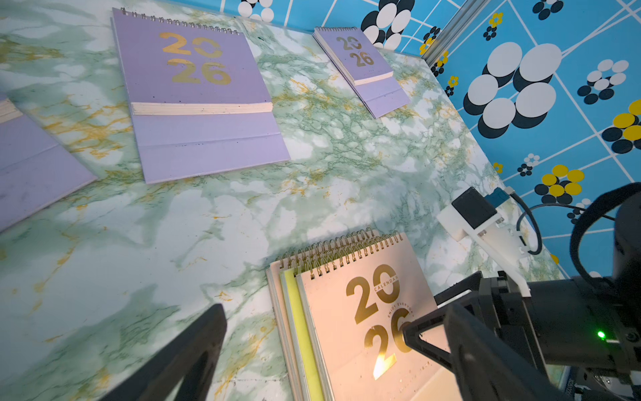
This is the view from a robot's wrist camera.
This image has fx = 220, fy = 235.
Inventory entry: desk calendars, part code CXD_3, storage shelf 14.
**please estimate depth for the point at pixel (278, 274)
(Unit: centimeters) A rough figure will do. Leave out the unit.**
22

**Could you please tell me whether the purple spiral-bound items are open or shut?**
They are shut.

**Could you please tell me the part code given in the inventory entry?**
CXD_3

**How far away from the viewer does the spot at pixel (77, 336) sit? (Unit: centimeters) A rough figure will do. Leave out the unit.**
16

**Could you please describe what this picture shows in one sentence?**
A black robotic gripper reaches toward a stack of spiral-bound 2026 calendars on a marble-patterned table, with several purple ones lying nearby.

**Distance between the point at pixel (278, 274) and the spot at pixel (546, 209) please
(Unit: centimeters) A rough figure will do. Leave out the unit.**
72

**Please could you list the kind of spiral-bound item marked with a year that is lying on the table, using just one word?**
Calendars

